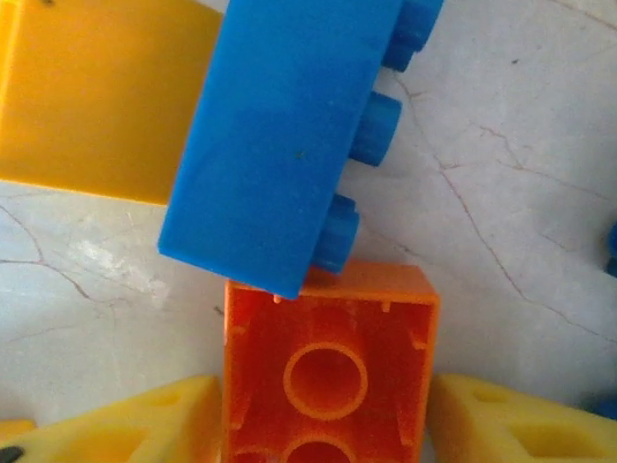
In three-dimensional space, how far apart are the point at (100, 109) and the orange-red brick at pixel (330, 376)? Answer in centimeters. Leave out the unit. 5.6
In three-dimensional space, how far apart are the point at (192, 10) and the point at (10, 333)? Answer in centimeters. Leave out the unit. 7.8
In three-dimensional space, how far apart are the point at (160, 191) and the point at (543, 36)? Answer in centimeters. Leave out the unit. 7.1
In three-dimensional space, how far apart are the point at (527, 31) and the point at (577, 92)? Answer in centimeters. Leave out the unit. 1.4
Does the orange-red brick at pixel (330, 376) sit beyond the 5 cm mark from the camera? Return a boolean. true
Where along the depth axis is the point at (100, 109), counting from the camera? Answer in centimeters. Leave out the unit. 6.2
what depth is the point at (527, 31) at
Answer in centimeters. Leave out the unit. 7.8
